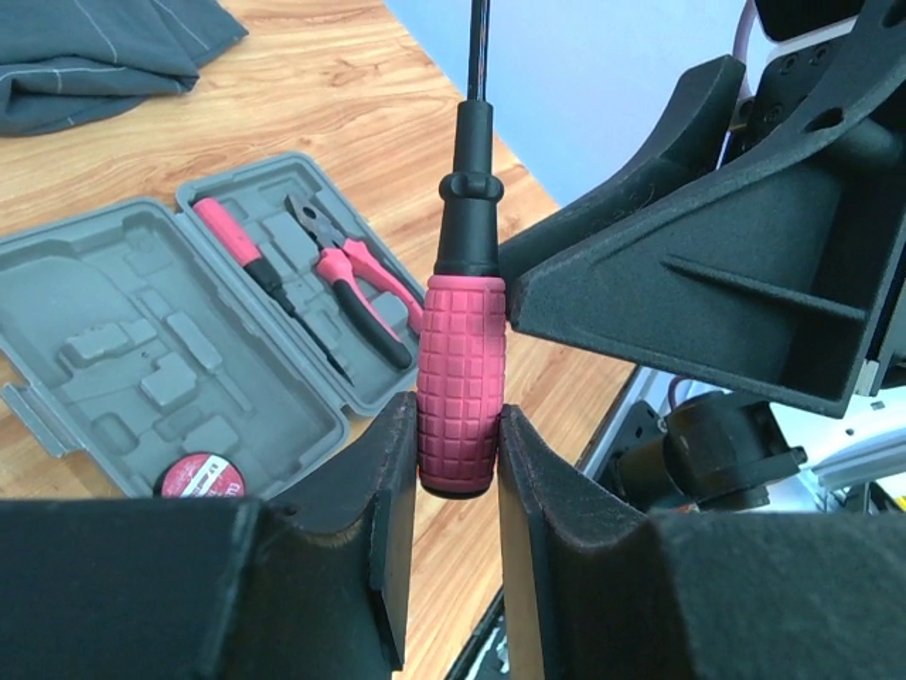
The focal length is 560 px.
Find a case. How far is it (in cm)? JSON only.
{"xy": [152, 354], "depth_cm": 31.7}
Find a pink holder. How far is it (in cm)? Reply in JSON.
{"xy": [463, 333], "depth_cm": 12.8}
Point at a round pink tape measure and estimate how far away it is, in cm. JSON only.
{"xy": [196, 475], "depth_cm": 29.3}
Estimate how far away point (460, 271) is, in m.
0.129
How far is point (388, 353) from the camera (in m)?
0.406
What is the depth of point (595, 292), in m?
0.116
